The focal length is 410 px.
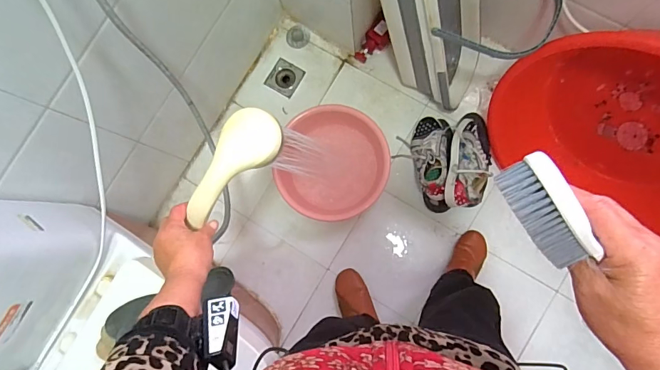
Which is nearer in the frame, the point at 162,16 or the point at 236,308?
the point at 236,308

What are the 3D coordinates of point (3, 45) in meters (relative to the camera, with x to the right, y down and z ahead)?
(-0.512, -0.220, 0.639)

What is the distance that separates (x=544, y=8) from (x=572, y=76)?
0.194 metres

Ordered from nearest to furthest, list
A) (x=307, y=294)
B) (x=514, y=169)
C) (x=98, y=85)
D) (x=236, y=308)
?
(x=514, y=169) → (x=236, y=308) → (x=98, y=85) → (x=307, y=294)

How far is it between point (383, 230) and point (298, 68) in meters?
0.612

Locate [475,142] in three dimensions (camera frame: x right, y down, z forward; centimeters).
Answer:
(39.7, -11.5, 110.9)

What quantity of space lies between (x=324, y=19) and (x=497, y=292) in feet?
3.211

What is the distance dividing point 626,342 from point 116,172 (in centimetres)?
109.9

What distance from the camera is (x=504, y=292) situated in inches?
46.75

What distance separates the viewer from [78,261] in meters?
0.864

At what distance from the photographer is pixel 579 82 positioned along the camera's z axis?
1.084 m

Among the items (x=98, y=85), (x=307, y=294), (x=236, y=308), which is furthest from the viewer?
(x=307, y=294)

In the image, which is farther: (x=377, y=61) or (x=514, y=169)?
(x=377, y=61)

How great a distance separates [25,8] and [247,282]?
905 mm

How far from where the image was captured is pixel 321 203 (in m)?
1.282

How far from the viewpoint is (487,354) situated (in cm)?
41.2

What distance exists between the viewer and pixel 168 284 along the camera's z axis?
45.7 centimetres

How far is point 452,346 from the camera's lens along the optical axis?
417mm

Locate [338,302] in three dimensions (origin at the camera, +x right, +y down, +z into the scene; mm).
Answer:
(27, 356, 1238)

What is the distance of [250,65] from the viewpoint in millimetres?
1367

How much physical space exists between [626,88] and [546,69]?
193 millimetres

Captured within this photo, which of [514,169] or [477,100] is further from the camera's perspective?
[477,100]

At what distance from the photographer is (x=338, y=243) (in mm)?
1272
